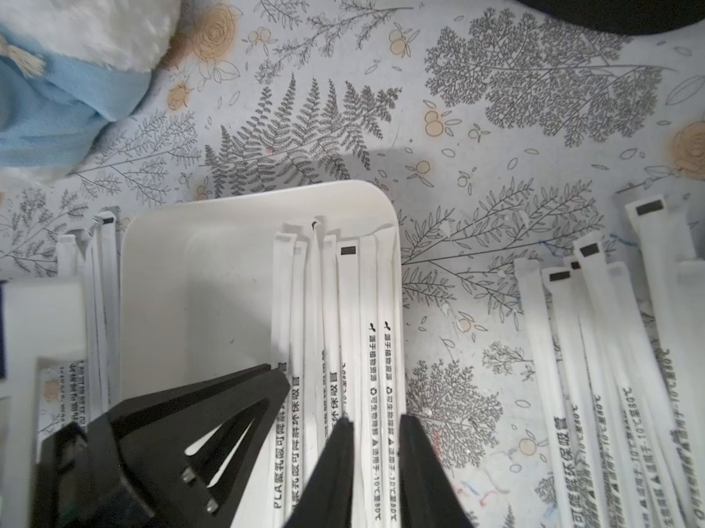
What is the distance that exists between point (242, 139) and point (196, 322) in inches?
5.29

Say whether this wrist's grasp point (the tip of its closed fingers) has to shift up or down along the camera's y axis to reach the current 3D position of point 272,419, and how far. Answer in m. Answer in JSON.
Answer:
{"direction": "down", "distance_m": 0.036}

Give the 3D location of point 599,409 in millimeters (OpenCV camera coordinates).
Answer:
(131, 72, 147)

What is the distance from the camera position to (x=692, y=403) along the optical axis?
0.127 m

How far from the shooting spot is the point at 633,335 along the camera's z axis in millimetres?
139

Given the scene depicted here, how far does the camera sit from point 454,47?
0.183 m

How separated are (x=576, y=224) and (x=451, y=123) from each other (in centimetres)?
9.2

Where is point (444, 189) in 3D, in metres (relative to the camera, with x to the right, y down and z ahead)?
(0.059, -0.044, 0.182)

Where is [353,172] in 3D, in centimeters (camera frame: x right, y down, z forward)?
(0.2, -5.8, 20.2)

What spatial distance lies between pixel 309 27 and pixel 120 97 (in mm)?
148

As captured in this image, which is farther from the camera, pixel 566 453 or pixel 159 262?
pixel 159 262

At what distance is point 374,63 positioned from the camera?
0.200m

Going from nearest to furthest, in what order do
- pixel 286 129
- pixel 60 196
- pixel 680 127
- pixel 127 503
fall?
pixel 127 503 → pixel 680 127 → pixel 286 129 → pixel 60 196

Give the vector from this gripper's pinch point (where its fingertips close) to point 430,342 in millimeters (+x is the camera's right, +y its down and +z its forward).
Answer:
(41, -5, 86)

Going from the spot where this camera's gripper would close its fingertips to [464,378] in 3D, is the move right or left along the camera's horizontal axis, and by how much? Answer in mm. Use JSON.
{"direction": "right", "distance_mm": 59}

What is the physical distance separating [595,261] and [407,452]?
139 mm

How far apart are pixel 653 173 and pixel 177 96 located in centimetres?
33.2

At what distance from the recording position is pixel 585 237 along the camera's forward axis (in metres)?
0.150

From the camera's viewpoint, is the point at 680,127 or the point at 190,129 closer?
the point at 680,127

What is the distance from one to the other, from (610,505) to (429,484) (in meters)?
0.158

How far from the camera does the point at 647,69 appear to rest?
149mm

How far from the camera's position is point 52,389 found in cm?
28.9

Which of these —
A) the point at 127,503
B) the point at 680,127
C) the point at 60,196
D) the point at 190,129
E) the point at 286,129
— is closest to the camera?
the point at 127,503

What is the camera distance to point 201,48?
0.248 meters

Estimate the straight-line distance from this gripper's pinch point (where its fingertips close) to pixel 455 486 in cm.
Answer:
12.0

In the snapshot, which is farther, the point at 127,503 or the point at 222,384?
the point at 222,384

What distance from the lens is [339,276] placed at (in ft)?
0.643
